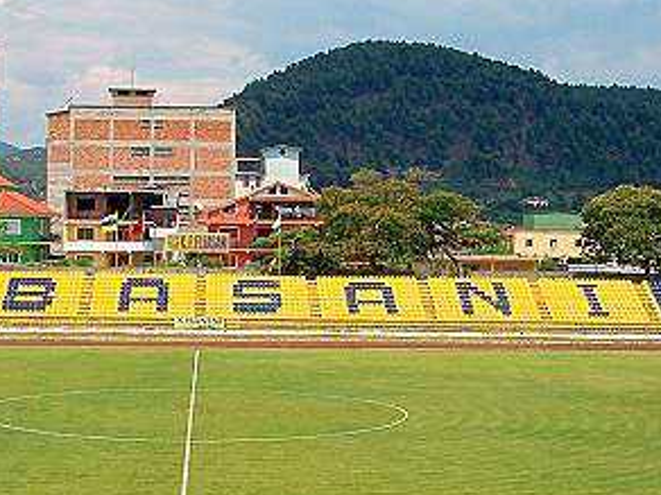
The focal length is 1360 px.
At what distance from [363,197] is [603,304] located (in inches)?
694

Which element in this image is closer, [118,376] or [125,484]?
[125,484]

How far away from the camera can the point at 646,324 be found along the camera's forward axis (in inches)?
2450

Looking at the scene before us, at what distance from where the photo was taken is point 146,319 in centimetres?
5996

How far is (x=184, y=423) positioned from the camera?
3098cm

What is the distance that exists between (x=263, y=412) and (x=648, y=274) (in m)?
50.2

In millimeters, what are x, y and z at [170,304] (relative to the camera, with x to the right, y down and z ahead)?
(-7367, 2618, 62288)

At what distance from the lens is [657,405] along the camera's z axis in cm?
3577

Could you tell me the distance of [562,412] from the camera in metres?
34.0

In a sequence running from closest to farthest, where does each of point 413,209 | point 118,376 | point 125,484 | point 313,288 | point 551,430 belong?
point 125,484 → point 551,430 → point 118,376 → point 313,288 → point 413,209

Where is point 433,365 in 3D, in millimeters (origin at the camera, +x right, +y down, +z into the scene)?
(3444, 3961, 45854)

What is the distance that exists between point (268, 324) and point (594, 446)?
107 feet

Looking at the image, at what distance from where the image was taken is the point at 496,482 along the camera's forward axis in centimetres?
2427

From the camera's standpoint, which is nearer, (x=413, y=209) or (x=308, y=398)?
(x=308, y=398)

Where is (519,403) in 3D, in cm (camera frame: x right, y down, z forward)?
(489, 406, 3558)

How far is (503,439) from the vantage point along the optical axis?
29342mm

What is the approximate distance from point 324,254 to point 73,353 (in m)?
30.0

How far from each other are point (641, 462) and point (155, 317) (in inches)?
1432

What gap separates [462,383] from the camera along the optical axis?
40.4 metres

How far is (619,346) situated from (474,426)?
2484cm

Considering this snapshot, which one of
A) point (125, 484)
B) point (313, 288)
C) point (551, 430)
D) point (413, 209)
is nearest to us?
point (125, 484)

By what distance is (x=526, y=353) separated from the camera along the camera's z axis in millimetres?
51104

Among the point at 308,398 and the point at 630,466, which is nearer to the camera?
the point at 630,466
